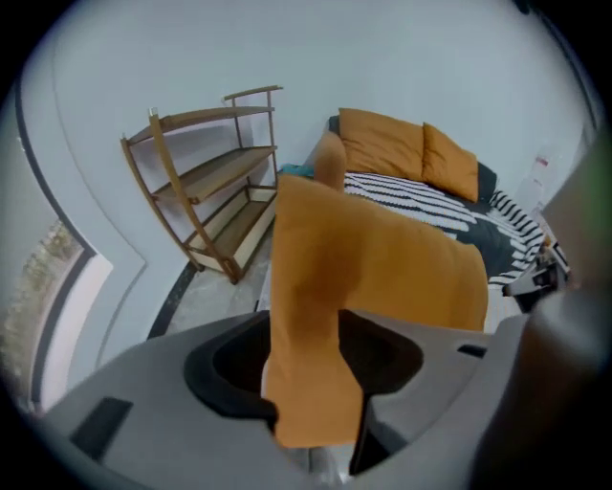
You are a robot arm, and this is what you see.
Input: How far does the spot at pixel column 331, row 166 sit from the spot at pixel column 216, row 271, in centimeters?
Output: 73.6cm
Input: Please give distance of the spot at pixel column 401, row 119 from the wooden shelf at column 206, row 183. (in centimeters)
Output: 113.8cm
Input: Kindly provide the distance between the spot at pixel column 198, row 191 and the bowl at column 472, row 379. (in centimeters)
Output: no bowl in view
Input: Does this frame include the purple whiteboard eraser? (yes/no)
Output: no
